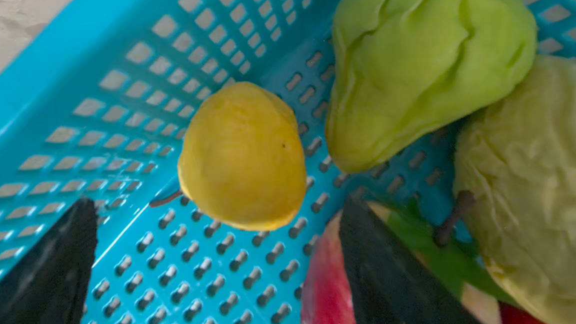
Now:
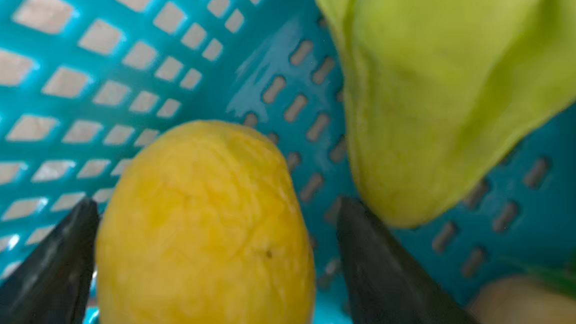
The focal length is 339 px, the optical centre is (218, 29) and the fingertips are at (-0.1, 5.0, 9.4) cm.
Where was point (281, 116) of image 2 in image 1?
[297, 99]
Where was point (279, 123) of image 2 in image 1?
[296, 104]
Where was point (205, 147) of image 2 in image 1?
[253, 92]
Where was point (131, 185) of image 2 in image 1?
[211, 104]
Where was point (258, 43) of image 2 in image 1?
[287, 50]
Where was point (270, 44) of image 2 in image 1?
[295, 52]
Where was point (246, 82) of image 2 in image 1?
[276, 74]
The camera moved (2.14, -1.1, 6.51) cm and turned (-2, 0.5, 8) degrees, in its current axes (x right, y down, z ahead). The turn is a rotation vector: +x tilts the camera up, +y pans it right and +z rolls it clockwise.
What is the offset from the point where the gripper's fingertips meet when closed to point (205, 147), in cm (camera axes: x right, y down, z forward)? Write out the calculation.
Same point in image 1: (253, 92)
Lens distortion: small
With the camera's turn undone = (253, 92) rotated by (2, -0.5, -8) degrees = (257, 75)
Parallax in y = 75 - 147 = -72 px
Pixels from centre = 75 - 29 = 46 px
Depth = (focal length * move down - pixels from centre * move ahead) / parallax = (339 * (-1.1) - 46 * 6.51) / (-72) = (-372.9 - 299.46) / (-72) = -672.36 / (-72) = 9.3 cm
Right of the camera ≈ -0.4 cm
Down from the camera ≈ 3.1 cm
From the fingertips = (right, down, depth) - fingertips = (-0.4, 3.1, 9.3) - (-0.1, 5.0, 9.4) = (-0.3, -1.9, -0.1) cm
Between the fingers? no
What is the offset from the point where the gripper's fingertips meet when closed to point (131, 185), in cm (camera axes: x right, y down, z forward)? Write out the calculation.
Same point in image 1: (211, 104)
Lens distortion: small
With the camera's turn undone = (211, 104) rotated by (2, -0.5, -8) degrees = (218, 92)
Parallax in y = 92 - 185 = -93 px
Pixels from centre = 92 - 29 = 63 px
Depth = (focal length * move down - pixels from centre * move ahead) / parallax = (339 * (-1.1) - 63 * 6.51) / (-93) = (-372.9 - 410.13) / (-93) = -783.03 / (-93) = 8.4 cm
Right of the camera ≈ -2.2 cm
Down from the camera ≈ 3.6 cm
From the fingertips = (right, down, depth) - fingertips = (-2.2, 3.6, 8.4) - (-0.1, 5.0, 9.4) = (-2.1, -1.4, -1.0) cm
Between the fingers? maybe
